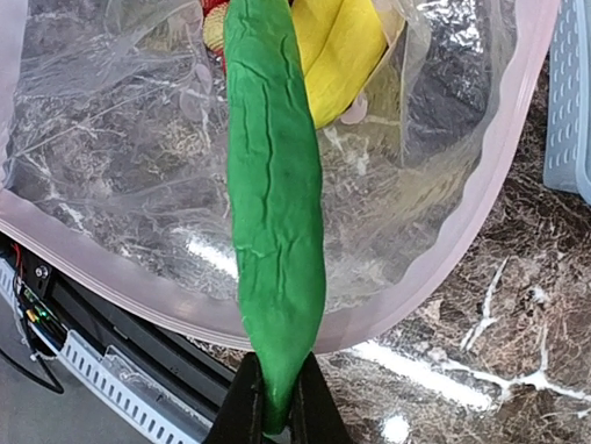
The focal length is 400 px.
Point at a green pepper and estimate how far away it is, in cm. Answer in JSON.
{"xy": [273, 176], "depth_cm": 8.1}
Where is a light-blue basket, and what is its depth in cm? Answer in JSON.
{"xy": [581, 88], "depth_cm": 16.2}
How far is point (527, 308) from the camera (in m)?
0.23
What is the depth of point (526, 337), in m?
0.23
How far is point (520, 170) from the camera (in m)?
0.24
